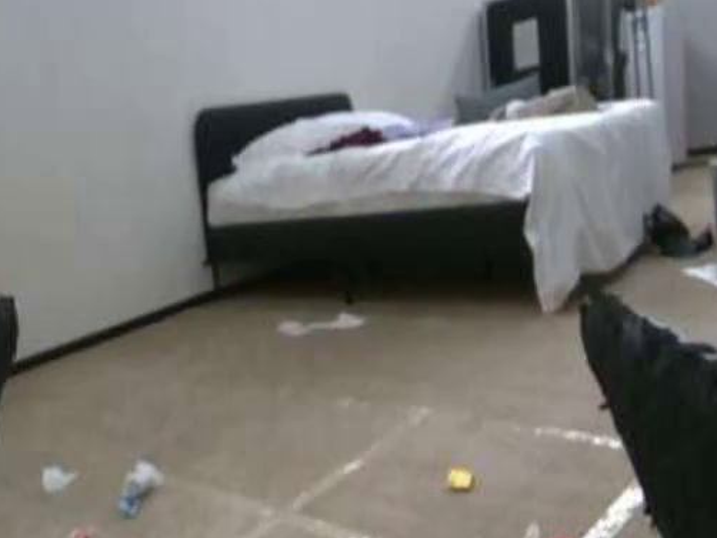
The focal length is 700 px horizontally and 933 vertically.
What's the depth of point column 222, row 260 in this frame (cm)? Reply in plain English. Looking through the camera, point column 222, row 260 is about 390 centimeters away.
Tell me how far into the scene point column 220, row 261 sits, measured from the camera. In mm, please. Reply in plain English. Point column 220, row 261 lies at roughly 3901 millimeters from the camera.
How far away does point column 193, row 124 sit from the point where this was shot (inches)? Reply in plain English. Point column 193, row 124 sits 152 inches from the camera.
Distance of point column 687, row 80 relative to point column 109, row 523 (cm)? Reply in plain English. The direct distance between point column 109, row 523 and point column 687, row 80 works out to 629 centimeters.
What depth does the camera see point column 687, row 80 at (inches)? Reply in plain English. From the lens, point column 687, row 80 is about 260 inches away.
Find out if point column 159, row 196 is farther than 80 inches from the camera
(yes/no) Yes
